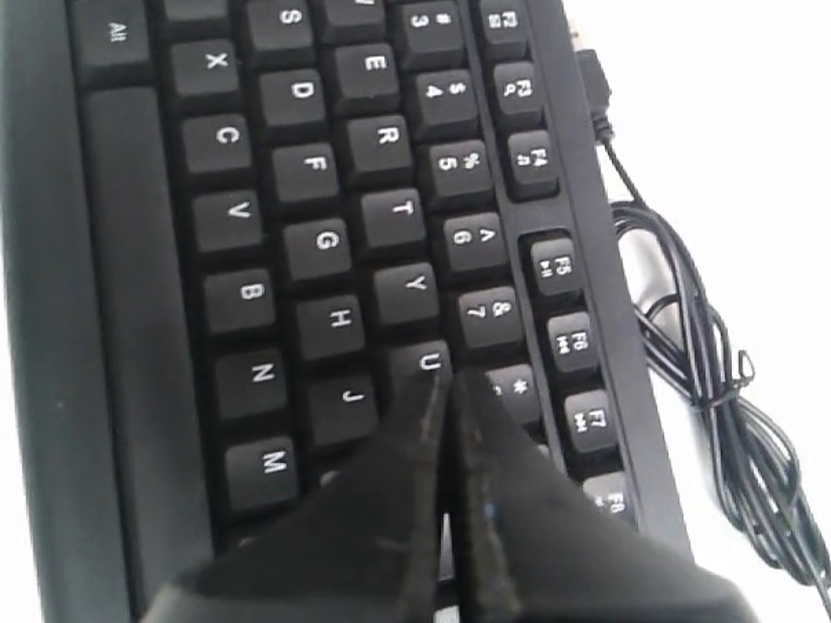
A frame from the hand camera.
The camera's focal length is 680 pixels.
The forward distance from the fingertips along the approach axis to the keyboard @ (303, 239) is 2.0 inches.
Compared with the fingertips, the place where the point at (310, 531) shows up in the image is lower.
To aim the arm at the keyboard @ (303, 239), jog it 1.3 inches to the left and 0.9 inches up.
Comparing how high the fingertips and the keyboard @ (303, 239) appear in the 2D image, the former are lower.
